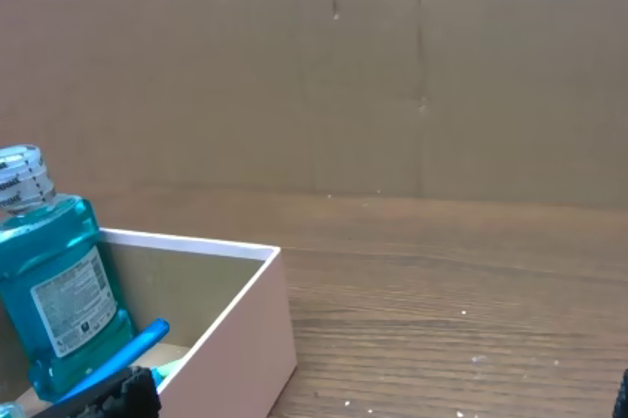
Input: If I wanted my jaws lined up with the box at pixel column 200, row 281, how far would I slide sideways (cm)? Leave out the unit. Use signs: + is right.
Output: -13.1
Input: Along the gripper's forward direction, how far do the fingertips have left to the bottle (cm)? Leave out the unit.
Output: 18.1
Input: Project the fingertip-to-box vector onto the approach axis: how long is it (cm)? Leave out the unit.
Output: 22.4
Input: Looking at the image, is the bottle situated on the gripper's left or right?
Output: left
